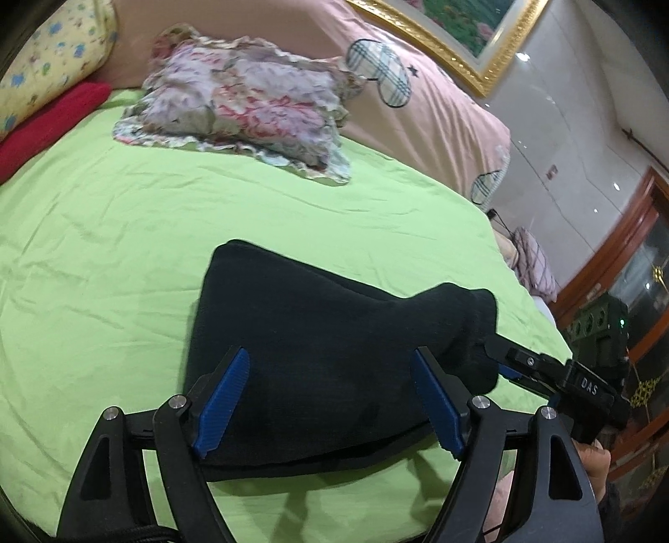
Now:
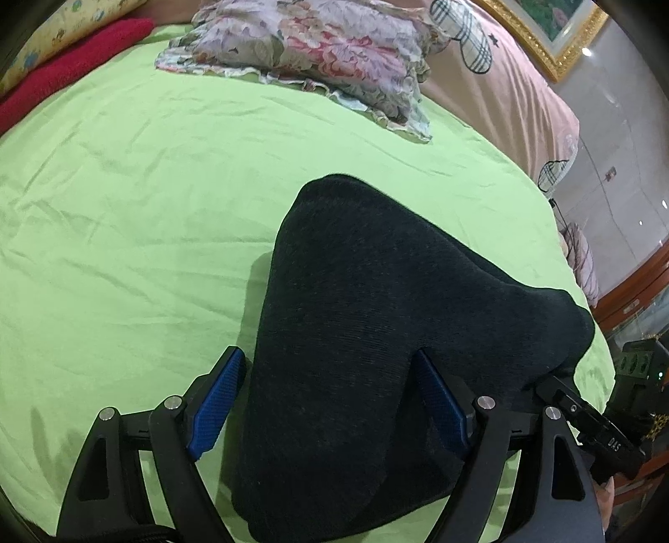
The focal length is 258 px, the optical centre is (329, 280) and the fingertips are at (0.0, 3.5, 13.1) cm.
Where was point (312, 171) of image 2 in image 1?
[235, 231]
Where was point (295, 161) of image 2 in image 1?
[222, 224]
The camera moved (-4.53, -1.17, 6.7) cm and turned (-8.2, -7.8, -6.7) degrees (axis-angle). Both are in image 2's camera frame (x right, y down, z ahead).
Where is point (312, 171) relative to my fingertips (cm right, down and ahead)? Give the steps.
In image 1: (235, 231)
Lens distortion: too large to triangulate
Estimated depth: about 21.4 cm
Right of the camera: about -1.5 cm
Down from the camera: about -9.6 cm
From the fingertips = (right, down, depth) - fingertips = (-1.5, -9.6, 21.4) - (0.0, 3.5, 13.1) = (-1.5, -13.1, 8.3) cm
Between the fingers? no
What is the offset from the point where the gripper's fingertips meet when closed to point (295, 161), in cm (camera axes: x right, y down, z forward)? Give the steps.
In image 1: (222, 224)
Lens distortion: too large to triangulate
Estimated depth: about 21.2 cm
Right of the camera: about -3.0 cm
Down from the camera: about -10.7 cm
From the fingertips = (right, down, depth) - fingertips = (-3.0, -10.7, 21.2) - (0.0, 3.5, 13.1) = (-3.0, -14.2, 8.1) cm
Between the fingers? no
